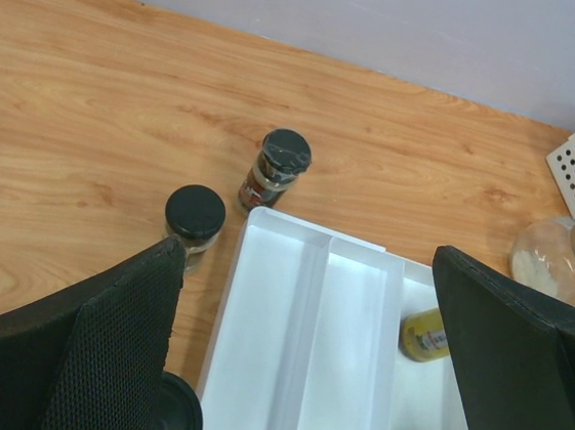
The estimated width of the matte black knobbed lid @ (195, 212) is 4 cm.
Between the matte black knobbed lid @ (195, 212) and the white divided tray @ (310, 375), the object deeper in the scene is the white divided tray.
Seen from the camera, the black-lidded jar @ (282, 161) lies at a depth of 34 cm.
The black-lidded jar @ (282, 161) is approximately 4 cm in width.
